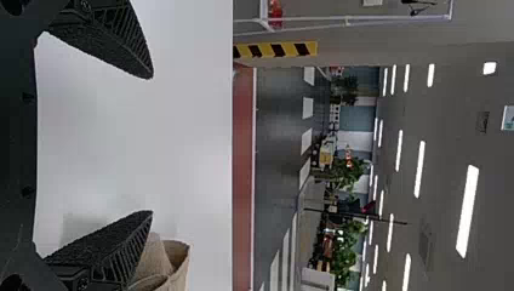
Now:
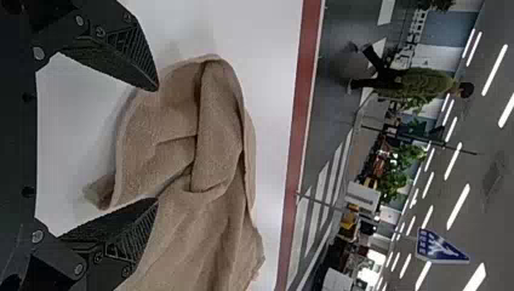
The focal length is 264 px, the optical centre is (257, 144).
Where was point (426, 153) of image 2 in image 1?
[366, 226]
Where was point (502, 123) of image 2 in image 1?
[417, 193]
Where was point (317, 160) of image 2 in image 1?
[266, 251]
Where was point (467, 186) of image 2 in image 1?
[407, 255]
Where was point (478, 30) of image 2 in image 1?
[380, 118]
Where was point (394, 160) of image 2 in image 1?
[341, 237]
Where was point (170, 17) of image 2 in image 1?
[111, 194]
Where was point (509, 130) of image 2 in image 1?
[425, 199]
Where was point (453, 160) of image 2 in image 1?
[390, 232]
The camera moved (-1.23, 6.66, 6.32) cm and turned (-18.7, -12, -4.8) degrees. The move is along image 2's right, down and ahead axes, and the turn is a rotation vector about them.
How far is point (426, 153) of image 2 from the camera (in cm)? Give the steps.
In image 1: (366, 226)
Lens distortion: small
Without the rotation = (366, 226) rotated by (18.7, 12, 4.8) degrees = (425, 153)
Shift in x = 425 - 426 = -1 px, too small to triangulate
Depth ≈ 1133.0 cm
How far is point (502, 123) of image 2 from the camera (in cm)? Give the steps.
In image 1: (417, 193)
Lens distortion: small
Without the rotation = (417, 193) rotated by (18.7, 12, 4.8) degrees = (499, 125)
Shift in x = 499 - 502 = -3 px, too small to triangulate
Depth ≈ 493.5 cm
